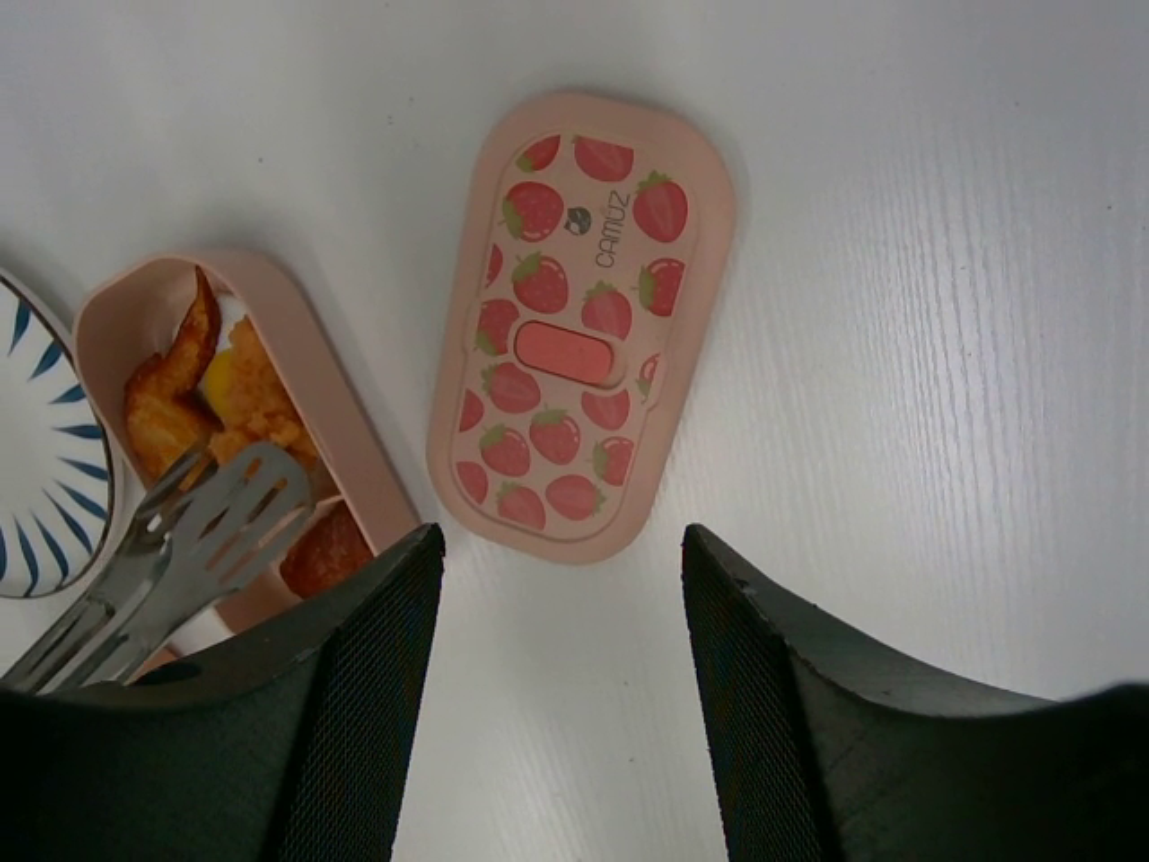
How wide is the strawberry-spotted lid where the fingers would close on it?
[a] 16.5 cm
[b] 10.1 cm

b

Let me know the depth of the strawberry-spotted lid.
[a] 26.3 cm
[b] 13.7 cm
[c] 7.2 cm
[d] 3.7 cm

a

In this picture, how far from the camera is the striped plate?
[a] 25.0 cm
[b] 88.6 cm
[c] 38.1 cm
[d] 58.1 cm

c

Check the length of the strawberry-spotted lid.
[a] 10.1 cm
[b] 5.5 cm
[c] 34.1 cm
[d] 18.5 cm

d

